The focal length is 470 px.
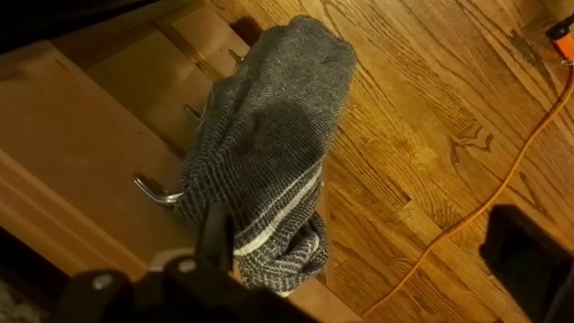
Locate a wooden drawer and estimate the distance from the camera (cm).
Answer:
(43, 150), 22.5 cm

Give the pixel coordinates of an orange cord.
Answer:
[476,214]

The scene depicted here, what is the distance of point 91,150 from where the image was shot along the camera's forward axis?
255mm

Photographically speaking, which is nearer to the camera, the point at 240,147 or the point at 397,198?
the point at 240,147

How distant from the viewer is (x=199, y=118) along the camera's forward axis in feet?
1.713

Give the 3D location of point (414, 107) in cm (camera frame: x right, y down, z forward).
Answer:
(30.5, -12.9, 116.1)

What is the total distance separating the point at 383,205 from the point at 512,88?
0.414 meters

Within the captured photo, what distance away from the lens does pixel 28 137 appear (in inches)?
8.80

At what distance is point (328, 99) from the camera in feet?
1.495

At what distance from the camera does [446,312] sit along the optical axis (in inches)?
53.84

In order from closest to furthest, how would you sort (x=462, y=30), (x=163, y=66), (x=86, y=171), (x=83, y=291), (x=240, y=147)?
(x=83, y=291), (x=86, y=171), (x=240, y=147), (x=163, y=66), (x=462, y=30)

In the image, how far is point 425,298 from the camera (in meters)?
1.355

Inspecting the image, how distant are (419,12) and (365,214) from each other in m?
0.523

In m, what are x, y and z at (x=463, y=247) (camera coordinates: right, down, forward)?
(0.473, 0.231, 1.280)

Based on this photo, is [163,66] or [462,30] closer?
[163,66]

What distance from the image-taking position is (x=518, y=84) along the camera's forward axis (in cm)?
111.2

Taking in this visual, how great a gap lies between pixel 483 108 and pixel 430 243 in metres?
0.382

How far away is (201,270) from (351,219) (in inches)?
47.60

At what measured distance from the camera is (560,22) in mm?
1049
